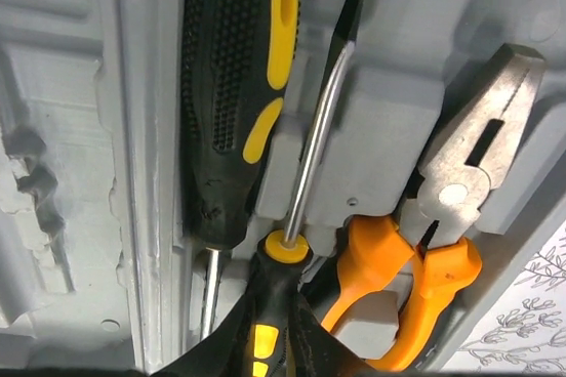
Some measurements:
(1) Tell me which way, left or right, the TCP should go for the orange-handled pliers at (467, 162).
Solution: right
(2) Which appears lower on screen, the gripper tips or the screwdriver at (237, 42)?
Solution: the gripper tips
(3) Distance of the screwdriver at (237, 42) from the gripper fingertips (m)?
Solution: 0.092
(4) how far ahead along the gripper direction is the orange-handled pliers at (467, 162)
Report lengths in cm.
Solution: 0.5
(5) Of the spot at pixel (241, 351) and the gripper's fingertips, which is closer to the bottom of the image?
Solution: the spot at pixel (241, 351)
